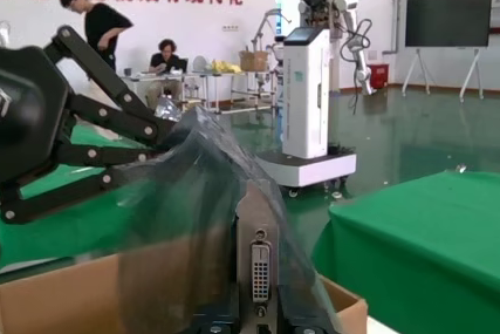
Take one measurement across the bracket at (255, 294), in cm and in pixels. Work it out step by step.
Actual span: about 1.2 cm
Edges: (239, 294), (277, 294)
Apparent span = 277 - 239 = 38 px
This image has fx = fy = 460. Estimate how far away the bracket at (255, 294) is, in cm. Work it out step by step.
Depth = focal length * actual span / apparent span = 460 * 1.2 / 38 = 14.5 cm
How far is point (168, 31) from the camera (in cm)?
596.0
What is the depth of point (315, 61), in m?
3.12
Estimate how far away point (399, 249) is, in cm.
83.0
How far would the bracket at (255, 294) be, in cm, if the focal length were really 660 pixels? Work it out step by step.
Depth = focal length * actual span / apparent span = 660 * 1.2 / 38 = 20.8 cm
